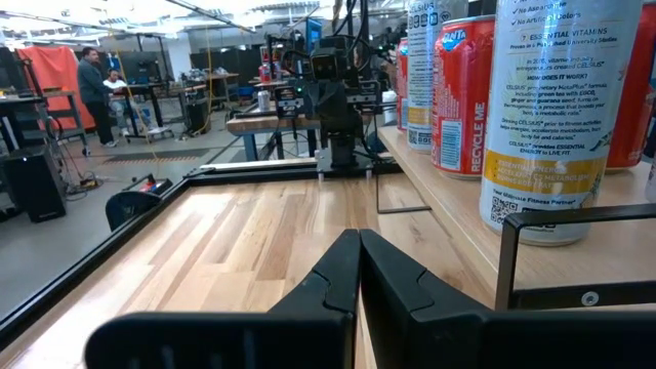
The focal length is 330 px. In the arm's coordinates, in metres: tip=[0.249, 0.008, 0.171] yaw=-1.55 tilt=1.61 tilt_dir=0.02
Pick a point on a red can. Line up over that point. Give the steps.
Red can: pixel (463, 92)
Where the gripper would land: below the image
Gap right in the image ≈ 0.092 m
Gap up in the image ≈ 0.158 m
Image right, in the arm's axes = (cos(yaw), sin(yaw)) = (cos(-1.55), sin(-1.55)) = (0.021, -1.000)
Image up, in the arm's axes = (-sin(yaw), cos(yaw)) = (1.000, 0.021)
Move = gap right × image right + gap up × image up = 0.092 × (0.021, -1.000) + 0.158 × (1.000, 0.021) = (0.160, -0.089) m
Target = tip + move = (0.249, 0.008) + (0.160, -0.089) = (0.409, -0.081) m
Distance to move = √(0.160² + (-0.089)²) = 0.183 m
Lined up before the move (within 0.02 m)? 0.183 ≥ 0.02, so no
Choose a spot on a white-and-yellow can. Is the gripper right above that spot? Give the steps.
White-and-yellow can: pixel (548, 113)
Where the gripper would land: below the image
Gap right in the image ≈ 0.093 m
Gap up in the image ≈ 0.056 m
Image right, in the arm's axes = (cos(yaw), sin(yaw)) = (cos(-1.55), sin(-1.55)) = (0.021, -1.000)
Image up, in the arm's axes = (-sin(yaw), cos(yaw)) = (1.000, 0.021)
Move = gap right × image right + gap up × image up = 0.093 × (0.021, -1.000) + 0.056 × (1.000, 0.021) = (0.058, -0.092) m
Target = tip + move = (0.249, 0.008) + (0.058, -0.092) = (0.307, -0.084) m
Distance to move = √(0.058² + (-0.092)²) = 0.109 m
Lined up (within 0.02 m)? 0.109 ≥ 0.02, so no
